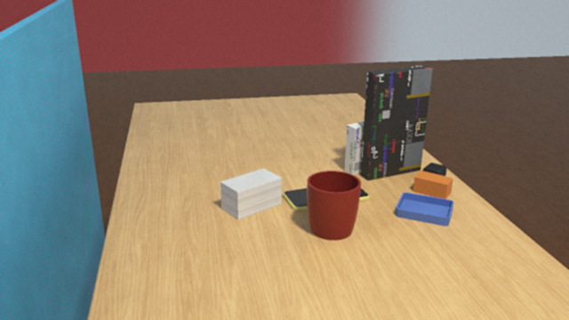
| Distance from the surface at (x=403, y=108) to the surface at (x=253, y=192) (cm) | 34 |
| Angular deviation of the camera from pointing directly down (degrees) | 67 |
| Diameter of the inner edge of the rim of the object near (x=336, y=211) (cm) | 8 |
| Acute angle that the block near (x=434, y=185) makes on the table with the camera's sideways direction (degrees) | 33 |
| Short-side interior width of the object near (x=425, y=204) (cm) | 7 |
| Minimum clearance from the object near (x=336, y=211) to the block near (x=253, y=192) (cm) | 8 |
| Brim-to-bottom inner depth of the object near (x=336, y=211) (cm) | 8 |
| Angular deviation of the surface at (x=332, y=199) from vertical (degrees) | 1 |
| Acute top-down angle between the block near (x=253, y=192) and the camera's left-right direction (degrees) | 39 |
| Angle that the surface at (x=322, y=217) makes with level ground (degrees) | 85 |
